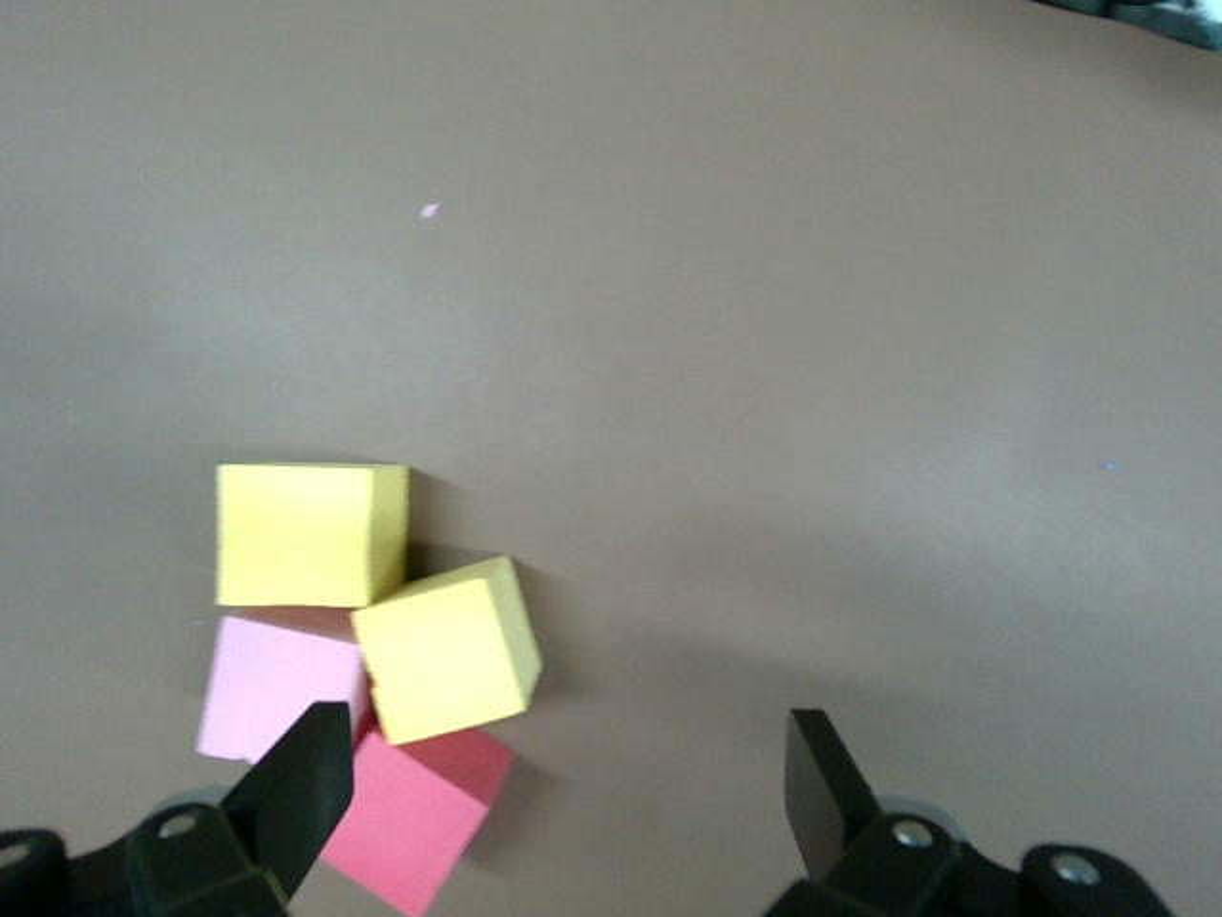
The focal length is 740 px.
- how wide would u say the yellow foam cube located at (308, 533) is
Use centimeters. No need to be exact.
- 8 centimeters
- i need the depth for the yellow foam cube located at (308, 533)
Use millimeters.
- 311 millimeters
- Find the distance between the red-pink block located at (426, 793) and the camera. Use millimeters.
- 313 millimeters
